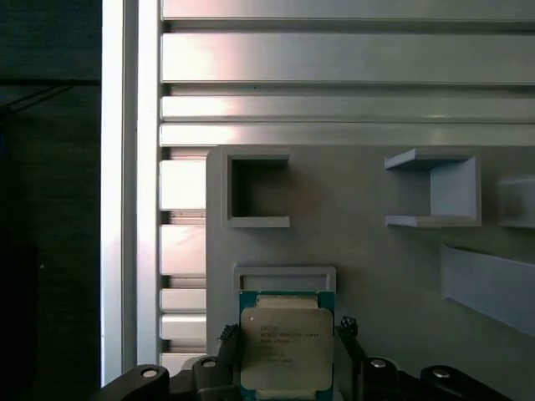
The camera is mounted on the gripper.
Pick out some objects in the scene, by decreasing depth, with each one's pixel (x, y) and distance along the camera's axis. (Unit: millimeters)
gray plastic bracket: [245, 204]; 199 mm
gray plastic bracket: [441, 187]; 186 mm
gray plastic bracket: [501, 289]; 151 mm

